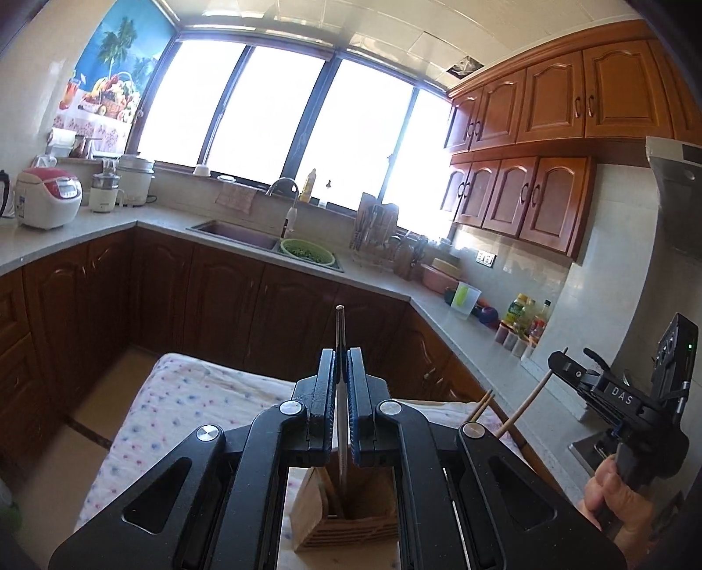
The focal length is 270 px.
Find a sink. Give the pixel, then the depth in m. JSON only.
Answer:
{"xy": [237, 230], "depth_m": 1.500}

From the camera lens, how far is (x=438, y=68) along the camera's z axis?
1308 millimetres

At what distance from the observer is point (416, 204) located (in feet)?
6.248

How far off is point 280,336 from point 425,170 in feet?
5.121

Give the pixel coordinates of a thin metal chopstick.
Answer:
[340,333]

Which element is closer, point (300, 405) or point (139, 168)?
point (300, 405)

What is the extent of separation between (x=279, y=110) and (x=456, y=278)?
1.691m

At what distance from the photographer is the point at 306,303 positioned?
4.151 feet

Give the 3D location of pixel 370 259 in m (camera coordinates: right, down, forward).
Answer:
(0.201, -0.169, 1.629)

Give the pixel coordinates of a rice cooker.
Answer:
[46, 202]

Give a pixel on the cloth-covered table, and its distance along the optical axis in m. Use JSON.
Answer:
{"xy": [184, 395], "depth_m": 0.372}

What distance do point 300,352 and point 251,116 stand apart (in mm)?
1625

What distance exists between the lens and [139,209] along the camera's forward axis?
48.15 inches

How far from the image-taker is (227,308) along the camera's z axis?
1227mm

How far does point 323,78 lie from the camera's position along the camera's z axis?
60.11 inches

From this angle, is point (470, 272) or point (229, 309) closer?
point (229, 309)

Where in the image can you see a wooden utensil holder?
[347,522]

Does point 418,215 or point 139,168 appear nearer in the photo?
point 139,168

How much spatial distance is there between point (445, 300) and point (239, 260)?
1098 millimetres

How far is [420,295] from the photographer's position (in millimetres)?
1407

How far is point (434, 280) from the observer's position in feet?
5.306

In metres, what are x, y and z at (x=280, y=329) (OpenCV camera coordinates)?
(-0.281, 0.204, 1.296)
